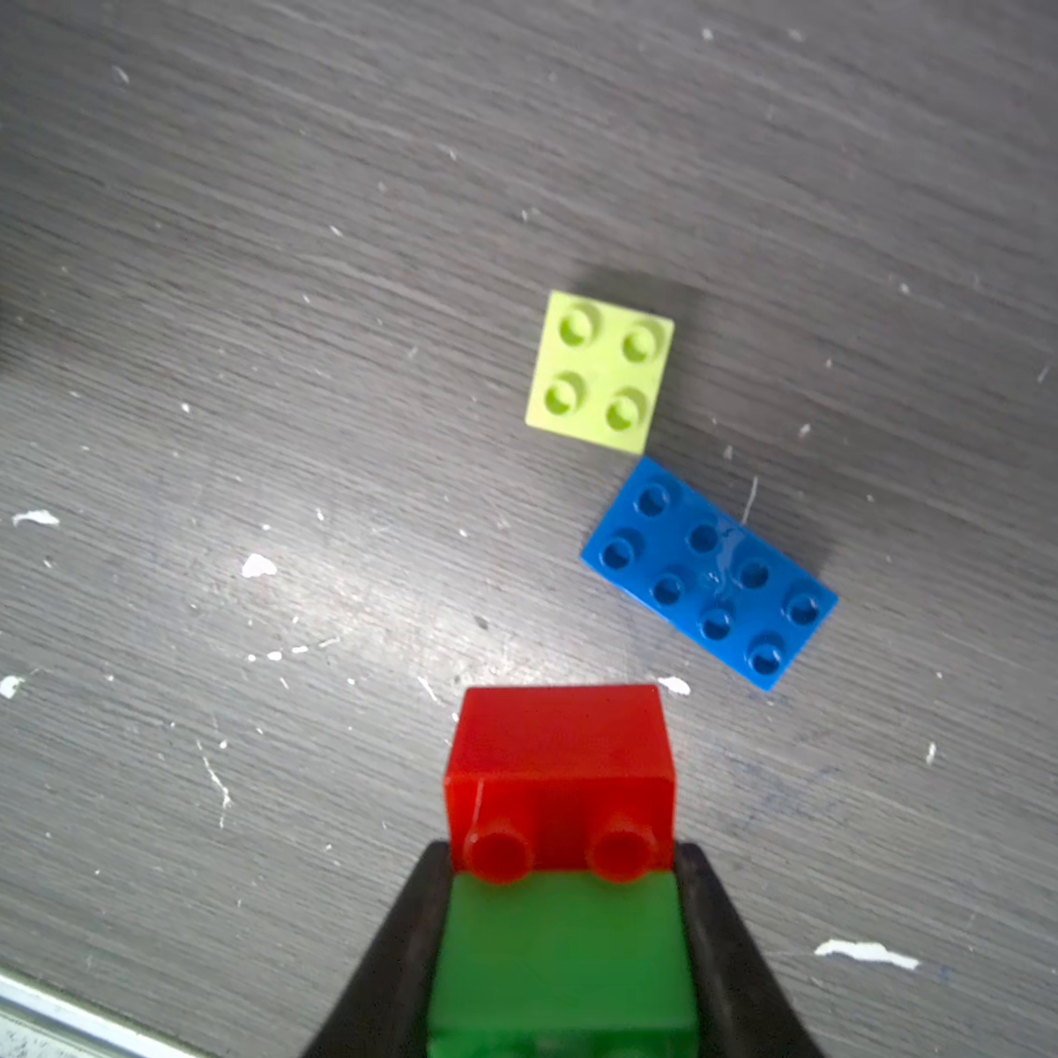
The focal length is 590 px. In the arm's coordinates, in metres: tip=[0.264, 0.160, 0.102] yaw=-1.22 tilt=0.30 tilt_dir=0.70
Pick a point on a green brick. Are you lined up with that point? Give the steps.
Green brick: pixel (559, 952)
Where the gripper would land: (616, 649)
Gap right in the picture ~ 0.000 m
Gap up in the picture ~ 0.008 m, after correcting for the viewing angle (in raw pixels, the point is below the landing spot)
Picture right, in the arm's axes = (cos(yaw), sin(yaw)) = (cos(-1.22), sin(-1.22)) = (0.344, -0.939)
Picture up, in the arm's axes = (-sin(yaw), cos(yaw)) = (0.939, 0.344)
Move = gap right * picture right + gap up * picture up = 0.000 * (0.344, -0.939) + 0.008 * (0.939, 0.344) = (0.008, 0.003) m
Goal = tip + move = (0.264, 0.160) + (0.008, 0.003) = (0.272, 0.163) m
Distance to move = sqrt(0.008**2 + 0.003**2) = 0.009 m
Lined up (within 0.02 m)? 0.009 < 0.02, so yes
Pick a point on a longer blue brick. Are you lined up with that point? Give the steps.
Longer blue brick: pixel (711, 572)
Where the gripper would land: (616, 649)
Gap right in the picture ~ 0.026 m
Gap up in the picture ~ 0.029 m
Picture right, in the arm's axes = (cos(yaw), sin(yaw)) = (cos(-1.22), sin(-1.22)) = (0.344, -0.939)
Picture up, in the arm's axes = (-sin(yaw), cos(yaw)) = (0.939, 0.344)
Move = gap right * picture right + gap up * picture up = 0.026 * (0.344, -0.939) + 0.029 * (0.939, 0.344) = (0.036, -0.014) m
Goal = tip + move = (0.264, 0.160) + (0.036, -0.014) = (0.300, 0.146) m
Distance to move = sqrt(0.036**2 + (-0.014)**2) = 0.039 m
Lined up (within 0.02 m)? 0.039 >= 0.02, so no
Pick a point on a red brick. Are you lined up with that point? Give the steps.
Red brick: pixel (559, 761)
Where the gripper would land: (616, 649)
Gap right in the picture ~ -0.002 m
Gap up in the picture ~ 0.025 m, after correcting for the viewing angle (in raw pixels, the point is below the landing spot)
Picture right, in the arm's axes = (cos(yaw), sin(yaw)) = (cos(-1.22), sin(-1.22)) = (0.344, -0.939)
Picture up, in the arm's axes = (-sin(yaw), cos(yaw)) = (0.939, 0.344)
Move = gap right * picture right + gap up * picture up = -0.002 * (0.344, -0.939) + 0.025 * (0.939, 0.344) = (0.023, 0.010) m
Goal = tip + move = (0.264, 0.160) + (0.023, 0.010) = (0.287, 0.170) m
Distance to move = sqrt(0.023**2 + 0.010**2) = 0.025 m
Lined up (within 0.02 m)? 0.025 >= 0.02, so no
